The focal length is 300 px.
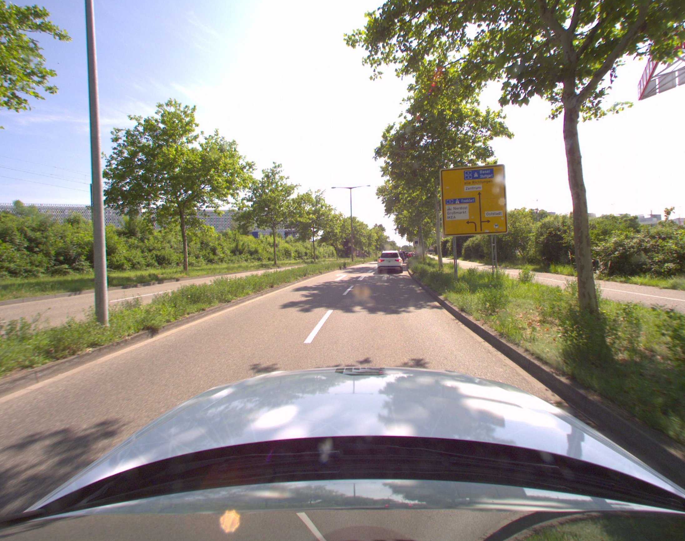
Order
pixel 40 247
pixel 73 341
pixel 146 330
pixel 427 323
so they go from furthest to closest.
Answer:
pixel 40 247
pixel 427 323
pixel 146 330
pixel 73 341

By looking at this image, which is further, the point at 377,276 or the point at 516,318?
the point at 377,276

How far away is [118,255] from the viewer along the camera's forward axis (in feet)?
103

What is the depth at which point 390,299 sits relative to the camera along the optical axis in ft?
33.2

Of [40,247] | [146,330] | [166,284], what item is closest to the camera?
[146,330]

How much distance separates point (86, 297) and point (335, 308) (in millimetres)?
10803

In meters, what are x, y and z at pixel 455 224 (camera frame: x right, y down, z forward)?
(5.25, -2.09, 13.70)

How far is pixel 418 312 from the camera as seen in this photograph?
785 cm

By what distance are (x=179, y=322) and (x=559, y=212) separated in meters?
22.7

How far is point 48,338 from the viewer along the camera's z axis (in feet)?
16.9

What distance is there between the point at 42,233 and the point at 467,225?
36817 millimetres

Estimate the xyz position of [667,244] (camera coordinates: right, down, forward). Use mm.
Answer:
(12748, -1013, 11292)

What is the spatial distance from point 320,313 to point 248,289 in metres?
4.11

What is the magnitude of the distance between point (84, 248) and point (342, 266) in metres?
23.4

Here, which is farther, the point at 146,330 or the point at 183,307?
the point at 183,307

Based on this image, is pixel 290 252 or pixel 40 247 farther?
pixel 290 252

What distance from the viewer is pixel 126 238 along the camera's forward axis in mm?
38242

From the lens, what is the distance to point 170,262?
35850mm

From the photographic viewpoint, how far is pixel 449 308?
778cm

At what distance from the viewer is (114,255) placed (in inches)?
1192

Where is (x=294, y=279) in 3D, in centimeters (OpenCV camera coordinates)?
(-243, 45, 1601)

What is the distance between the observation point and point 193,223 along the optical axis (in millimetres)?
24714

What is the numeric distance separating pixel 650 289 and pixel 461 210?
7.01 m
